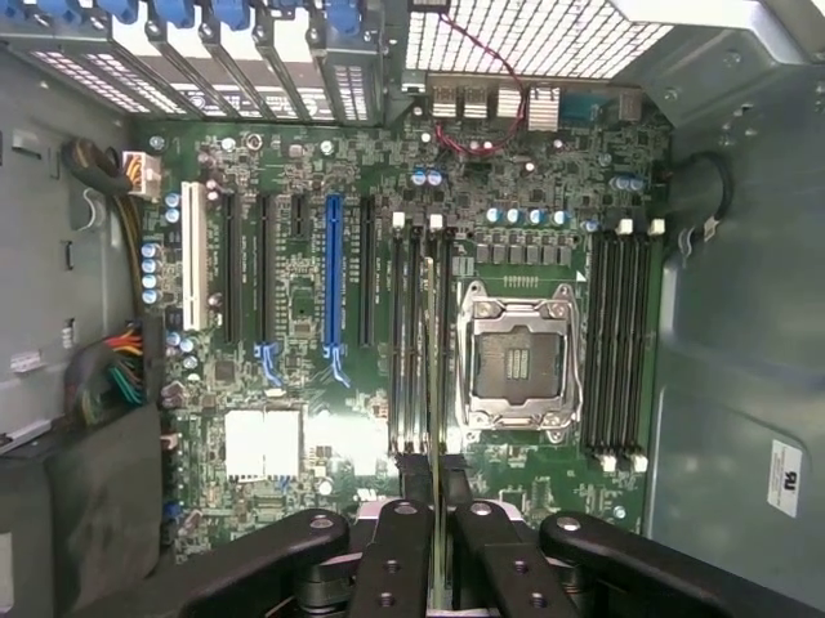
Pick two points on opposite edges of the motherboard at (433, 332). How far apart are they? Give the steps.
Actual span ≈ 30.5 cm
Endpoints: (168, 340), (655, 326)
Apparent span = √((655 − 168)² + (340 − 326)²) = 487 px
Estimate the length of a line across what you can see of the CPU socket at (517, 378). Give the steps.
Actual span ≈ 8.3 cm
Endpoints: (517, 428), (519, 298)
Apparent span = √((519 − 517)² + (428 − 298)²) = 130 px
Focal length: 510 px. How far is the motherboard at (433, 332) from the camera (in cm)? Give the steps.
Depth = focal length × actual span / apparent span = 510 × 30.5 / 487 = 31.9 cm
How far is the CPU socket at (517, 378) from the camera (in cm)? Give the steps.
Depth = focal length × actual span / apparent span = 510 × 8.3 / 130 = 32.6 cm
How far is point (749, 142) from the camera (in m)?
0.25
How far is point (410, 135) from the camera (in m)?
0.31
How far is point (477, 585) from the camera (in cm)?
8.8
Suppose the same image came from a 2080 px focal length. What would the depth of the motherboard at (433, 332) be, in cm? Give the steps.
Depth = focal length × actual span / apparent span = 2080 × 30.5 / 487 = 130.3 cm
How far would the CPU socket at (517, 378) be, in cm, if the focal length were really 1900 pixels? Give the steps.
Depth = focal length × actual span / apparent span = 1900 × 8.3 / 130 = 121.3 cm
